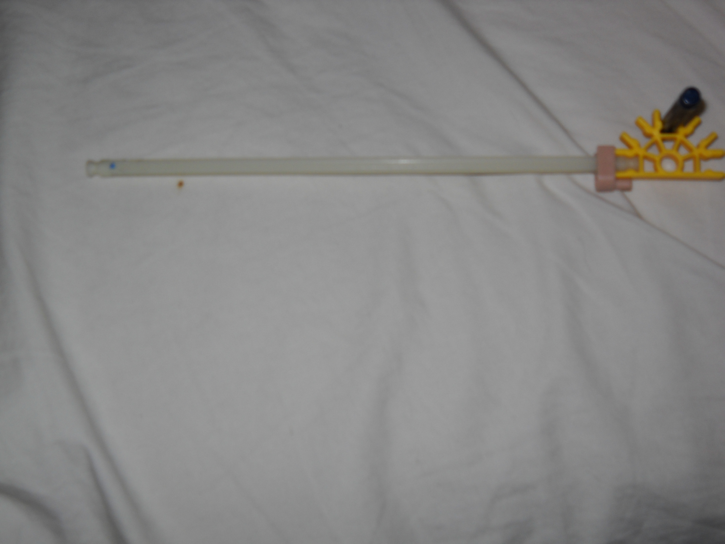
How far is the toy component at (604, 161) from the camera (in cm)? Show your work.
Edges: (93, 174), (702, 101)
Physical span ≈ 19.9 cm
Span in the image = √((702 − 93)² + (174 − 101)²) = 613 px
Focal length ≈ 1280 px
Depth = focal length × physical span ÷ span in the image = 1280 × 19.9 ÷ 613 = 41.6 cm
